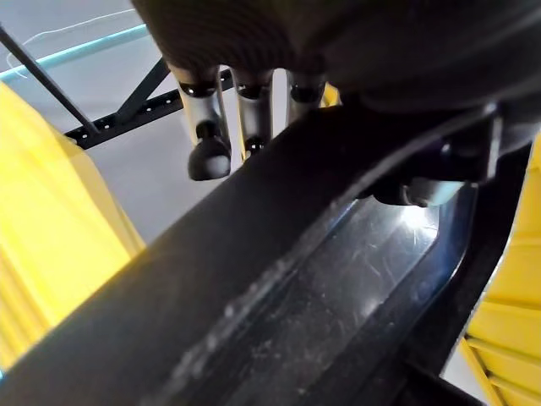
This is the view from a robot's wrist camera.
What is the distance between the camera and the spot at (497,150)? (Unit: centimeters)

Its depth is about 6.3cm.

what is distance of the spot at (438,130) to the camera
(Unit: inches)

About 2.5in.

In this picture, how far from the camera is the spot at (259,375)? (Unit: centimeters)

It's 12.6cm away.

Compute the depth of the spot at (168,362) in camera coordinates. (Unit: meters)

0.051m, roughly.

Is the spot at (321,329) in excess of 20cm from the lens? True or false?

False.

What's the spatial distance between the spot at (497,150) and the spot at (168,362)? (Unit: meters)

~0.087m

